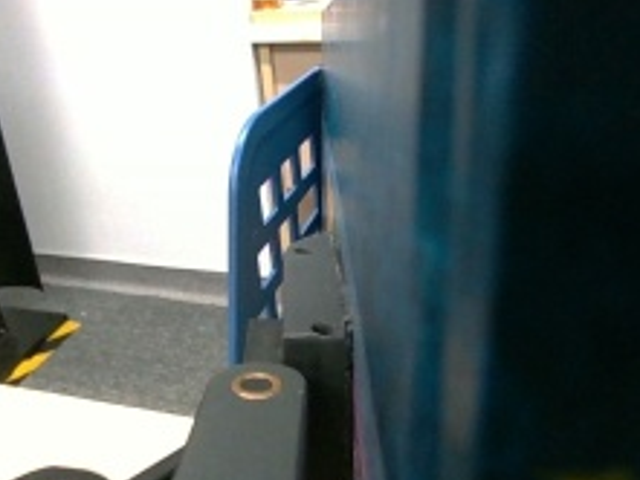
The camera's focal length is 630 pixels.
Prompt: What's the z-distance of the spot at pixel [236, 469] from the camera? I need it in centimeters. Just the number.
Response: 6.4

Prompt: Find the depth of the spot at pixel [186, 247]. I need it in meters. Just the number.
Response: 1.684

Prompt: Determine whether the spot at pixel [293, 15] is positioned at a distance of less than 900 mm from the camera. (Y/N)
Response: N

